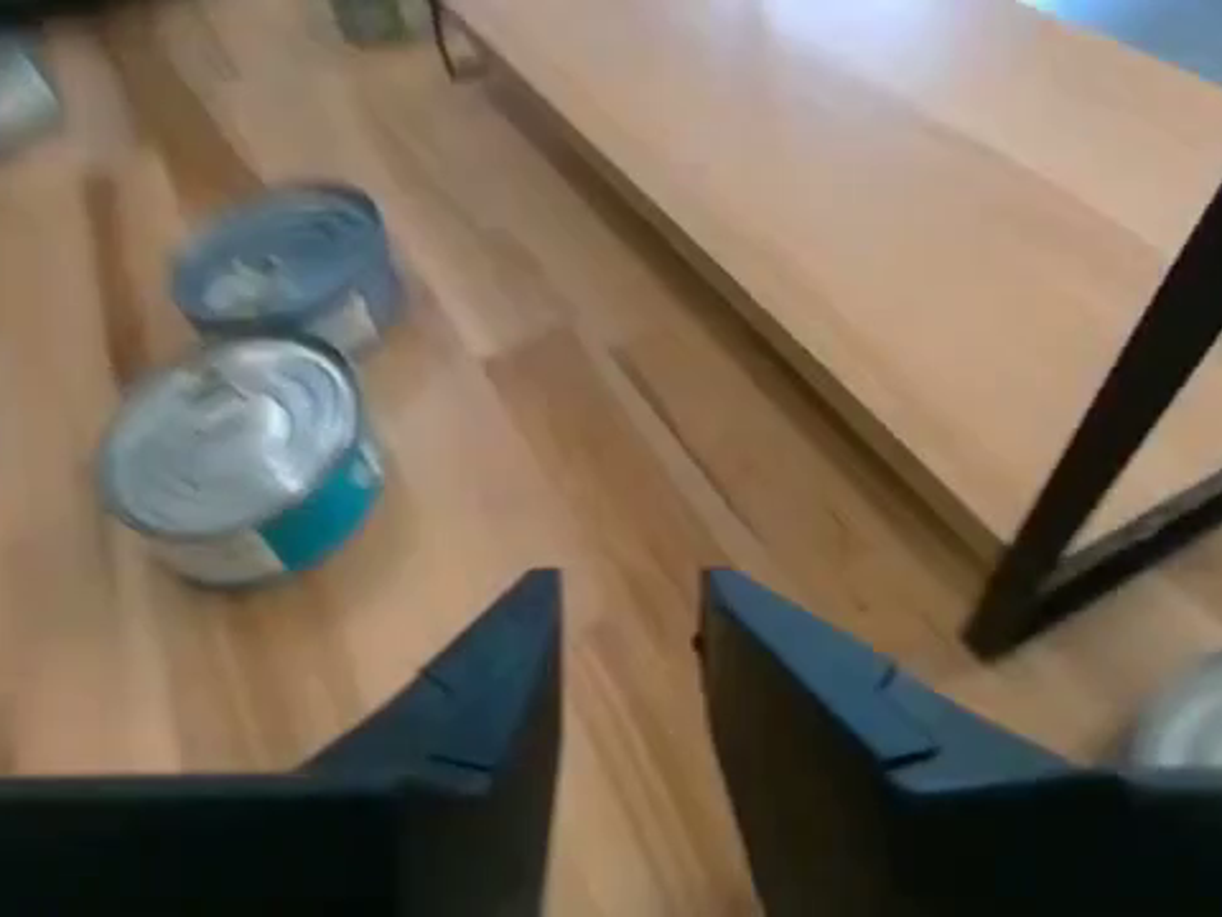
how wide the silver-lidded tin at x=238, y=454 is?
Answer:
approximately 8.0 centimetres
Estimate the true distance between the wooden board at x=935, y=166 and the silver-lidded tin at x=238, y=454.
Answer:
approximately 25.0 centimetres
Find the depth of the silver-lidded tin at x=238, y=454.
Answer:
approximately 25.4 centimetres
